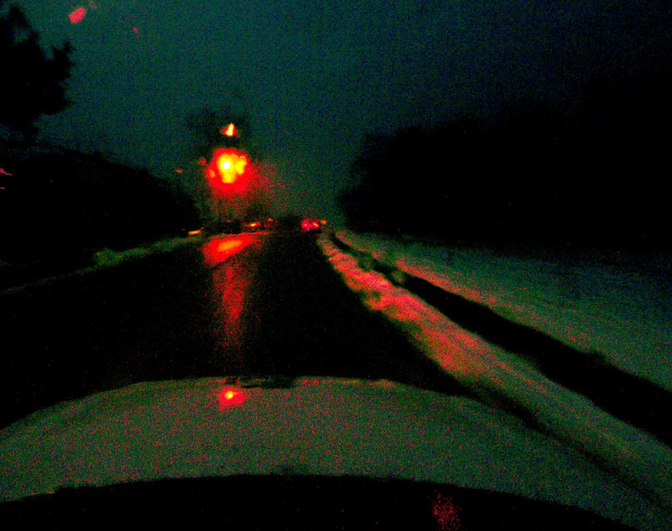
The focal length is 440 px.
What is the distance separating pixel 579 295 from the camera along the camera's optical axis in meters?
7.46

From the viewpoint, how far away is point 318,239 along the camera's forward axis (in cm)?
2499

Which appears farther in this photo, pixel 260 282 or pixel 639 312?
pixel 260 282

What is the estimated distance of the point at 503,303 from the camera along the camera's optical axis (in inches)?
272

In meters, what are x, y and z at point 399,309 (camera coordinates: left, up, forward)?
(-0.82, -0.58, 6.51)

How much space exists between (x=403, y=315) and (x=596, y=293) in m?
4.03

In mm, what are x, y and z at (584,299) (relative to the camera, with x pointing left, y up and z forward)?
(-3397, -417, 7050)

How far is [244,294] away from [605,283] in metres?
8.03

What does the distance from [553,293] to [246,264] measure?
822cm

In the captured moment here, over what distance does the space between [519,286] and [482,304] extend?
133 cm

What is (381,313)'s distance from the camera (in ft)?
22.6

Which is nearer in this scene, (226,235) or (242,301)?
(242,301)

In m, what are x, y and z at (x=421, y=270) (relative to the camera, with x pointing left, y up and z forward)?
(-1.82, -0.08, 10.43)

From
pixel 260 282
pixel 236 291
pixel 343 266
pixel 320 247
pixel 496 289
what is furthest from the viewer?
pixel 320 247

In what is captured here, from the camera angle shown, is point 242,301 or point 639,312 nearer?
point 639,312

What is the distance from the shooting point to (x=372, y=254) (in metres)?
15.3

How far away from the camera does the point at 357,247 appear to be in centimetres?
1876

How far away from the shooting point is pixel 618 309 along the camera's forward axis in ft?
21.6

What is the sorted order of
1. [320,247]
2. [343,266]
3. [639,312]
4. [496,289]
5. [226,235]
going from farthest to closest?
[226,235] → [320,247] → [343,266] → [496,289] → [639,312]

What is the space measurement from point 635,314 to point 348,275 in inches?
212

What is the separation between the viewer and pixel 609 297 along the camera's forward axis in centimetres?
767

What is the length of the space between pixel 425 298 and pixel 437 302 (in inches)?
7.2

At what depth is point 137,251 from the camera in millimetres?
16426
